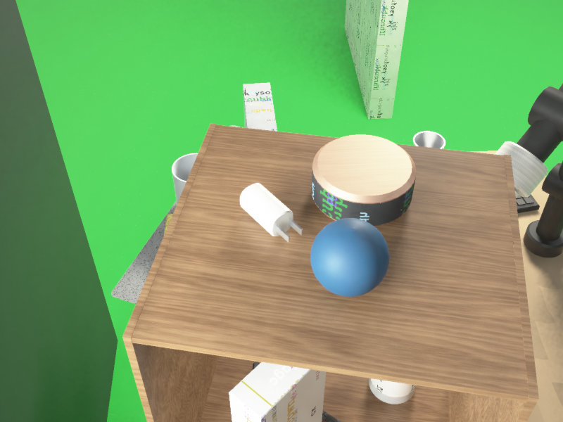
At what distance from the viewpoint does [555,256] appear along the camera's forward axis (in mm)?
1290

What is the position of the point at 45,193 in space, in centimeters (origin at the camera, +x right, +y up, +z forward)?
(-47.9, 3.6, 134.4)

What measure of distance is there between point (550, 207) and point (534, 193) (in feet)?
0.66

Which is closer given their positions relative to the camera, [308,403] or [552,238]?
[308,403]

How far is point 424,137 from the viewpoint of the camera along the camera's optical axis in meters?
1.46

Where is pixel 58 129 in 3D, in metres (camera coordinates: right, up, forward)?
(-0.914, 0.332, 2.710)

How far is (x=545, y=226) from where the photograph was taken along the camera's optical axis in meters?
1.26

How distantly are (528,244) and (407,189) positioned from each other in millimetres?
868

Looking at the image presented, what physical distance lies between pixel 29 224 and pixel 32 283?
11.1 cm

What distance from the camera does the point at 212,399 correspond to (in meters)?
0.75

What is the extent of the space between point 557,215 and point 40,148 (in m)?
1.01

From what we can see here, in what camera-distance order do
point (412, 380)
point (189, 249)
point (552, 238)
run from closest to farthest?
1. point (412, 380)
2. point (189, 249)
3. point (552, 238)

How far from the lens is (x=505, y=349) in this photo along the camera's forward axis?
0.46m

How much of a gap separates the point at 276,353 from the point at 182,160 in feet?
3.07

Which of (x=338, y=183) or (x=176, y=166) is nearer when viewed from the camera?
(x=338, y=183)

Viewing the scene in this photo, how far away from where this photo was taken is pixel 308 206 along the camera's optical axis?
1.827 ft

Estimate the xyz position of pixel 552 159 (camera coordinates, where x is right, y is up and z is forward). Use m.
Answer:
(1.055, 0.201, 2.576)

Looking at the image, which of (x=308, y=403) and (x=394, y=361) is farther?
(x=308, y=403)

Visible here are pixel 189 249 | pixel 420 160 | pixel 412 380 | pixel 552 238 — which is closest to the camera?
pixel 412 380

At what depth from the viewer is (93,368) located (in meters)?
1.67

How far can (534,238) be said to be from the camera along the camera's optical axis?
1285mm

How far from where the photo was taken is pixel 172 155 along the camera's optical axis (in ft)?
8.51

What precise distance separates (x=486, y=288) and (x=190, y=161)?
0.94 meters
